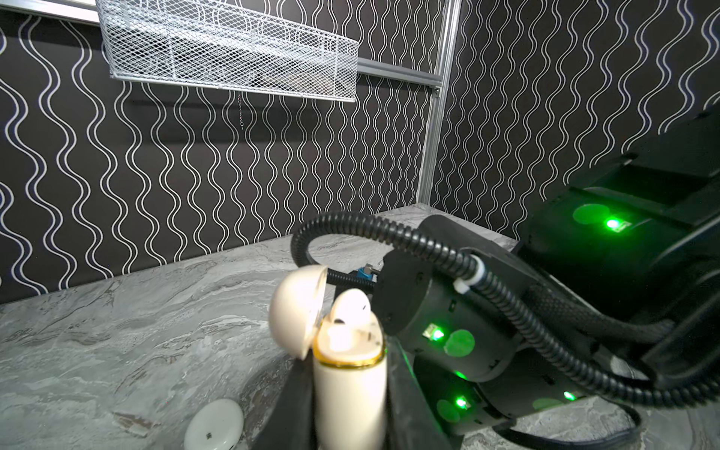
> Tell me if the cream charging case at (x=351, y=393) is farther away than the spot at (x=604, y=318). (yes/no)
no
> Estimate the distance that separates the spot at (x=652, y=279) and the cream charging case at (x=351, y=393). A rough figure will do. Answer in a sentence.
The straight-line distance between the spot at (x=652, y=279) and the cream charging case at (x=351, y=393) is 13cm.
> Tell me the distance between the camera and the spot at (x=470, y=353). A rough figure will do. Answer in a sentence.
The spot at (x=470, y=353) appears at a camera distance of 12cm.
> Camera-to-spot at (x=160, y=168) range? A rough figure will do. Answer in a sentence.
The photo places the spot at (x=160, y=168) at a depth of 48cm.
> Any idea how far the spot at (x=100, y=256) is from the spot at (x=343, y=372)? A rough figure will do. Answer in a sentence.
The estimated distance from the spot at (x=343, y=372) to the spot at (x=100, y=256) is 61cm.
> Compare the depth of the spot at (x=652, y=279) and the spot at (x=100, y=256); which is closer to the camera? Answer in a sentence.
Comparing the spot at (x=652, y=279) with the spot at (x=100, y=256), the nearer to the camera is the spot at (x=652, y=279).
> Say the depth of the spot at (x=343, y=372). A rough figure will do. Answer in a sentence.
Looking through the camera, the spot at (x=343, y=372) is about 7cm away.
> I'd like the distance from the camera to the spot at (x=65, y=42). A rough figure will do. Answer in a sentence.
The distance between the lens and the spot at (x=65, y=42) is 37cm.
